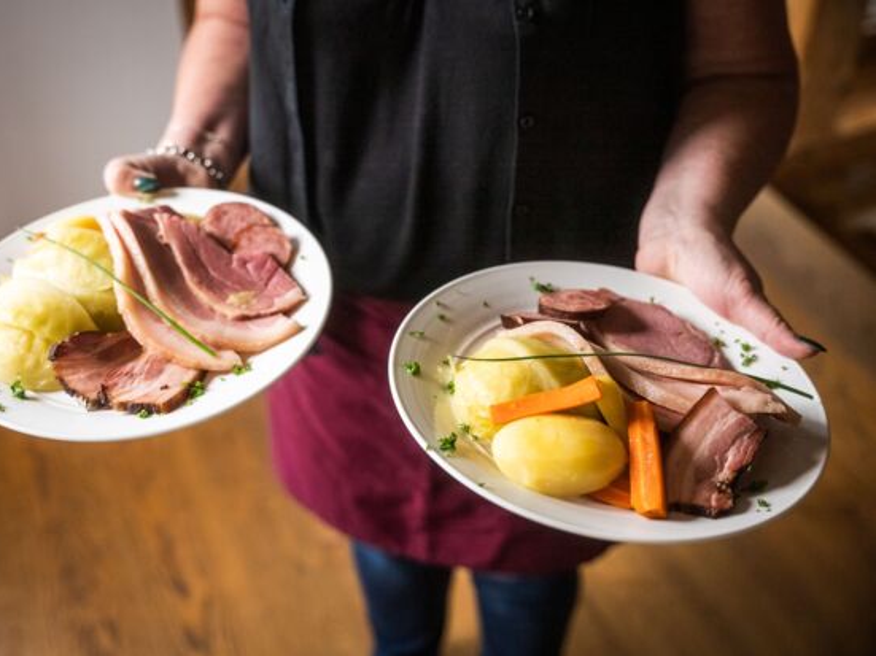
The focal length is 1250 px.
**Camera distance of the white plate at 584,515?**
About 72.5cm.

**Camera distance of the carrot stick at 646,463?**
About 74.0cm.

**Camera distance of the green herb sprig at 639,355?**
About 78.2cm.

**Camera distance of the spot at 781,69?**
About 85.5cm.

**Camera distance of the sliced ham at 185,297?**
About 85.7cm.

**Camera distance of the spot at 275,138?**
About 90.4cm.

